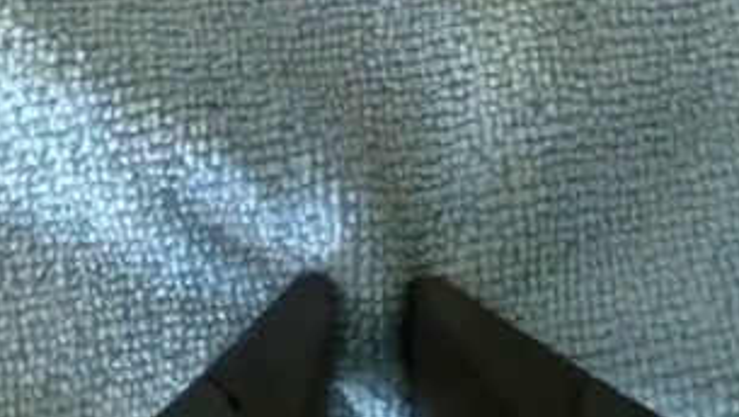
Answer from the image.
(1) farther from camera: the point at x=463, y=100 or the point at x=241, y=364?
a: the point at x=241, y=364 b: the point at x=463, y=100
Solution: b
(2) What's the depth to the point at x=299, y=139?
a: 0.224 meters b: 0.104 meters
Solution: b
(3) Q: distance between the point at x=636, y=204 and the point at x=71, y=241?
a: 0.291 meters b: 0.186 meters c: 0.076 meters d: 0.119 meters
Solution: c
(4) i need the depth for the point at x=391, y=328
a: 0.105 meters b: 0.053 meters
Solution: a
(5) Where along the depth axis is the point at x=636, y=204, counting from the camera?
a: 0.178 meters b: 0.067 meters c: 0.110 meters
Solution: c
